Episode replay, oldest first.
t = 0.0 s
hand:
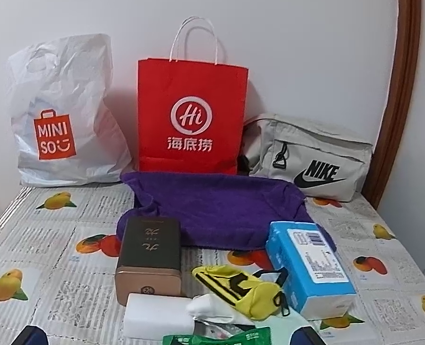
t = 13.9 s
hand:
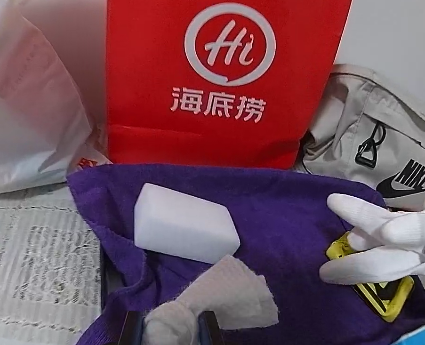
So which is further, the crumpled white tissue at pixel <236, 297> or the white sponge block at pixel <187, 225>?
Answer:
The white sponge block.
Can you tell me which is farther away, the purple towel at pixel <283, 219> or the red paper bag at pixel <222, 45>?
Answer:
The purple towel.
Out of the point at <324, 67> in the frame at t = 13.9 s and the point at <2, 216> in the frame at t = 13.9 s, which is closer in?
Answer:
The point at <2, 216> in the frame at t = 13.9 s.
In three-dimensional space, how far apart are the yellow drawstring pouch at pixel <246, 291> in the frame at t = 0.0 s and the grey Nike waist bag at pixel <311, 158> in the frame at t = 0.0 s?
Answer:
17.9 inches.
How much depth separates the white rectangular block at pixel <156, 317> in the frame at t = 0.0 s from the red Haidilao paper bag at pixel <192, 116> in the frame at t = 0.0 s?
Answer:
13.0 inches.
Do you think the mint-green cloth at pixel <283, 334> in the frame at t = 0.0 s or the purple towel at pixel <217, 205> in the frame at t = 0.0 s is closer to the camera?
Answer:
The mint-green cloth.
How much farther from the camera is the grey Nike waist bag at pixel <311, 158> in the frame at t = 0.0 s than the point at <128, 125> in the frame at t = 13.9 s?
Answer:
14.4 inches.
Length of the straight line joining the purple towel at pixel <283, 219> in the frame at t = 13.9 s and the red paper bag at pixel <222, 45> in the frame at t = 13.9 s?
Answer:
7.5 inches.
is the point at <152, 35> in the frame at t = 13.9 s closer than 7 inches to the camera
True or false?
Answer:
False.
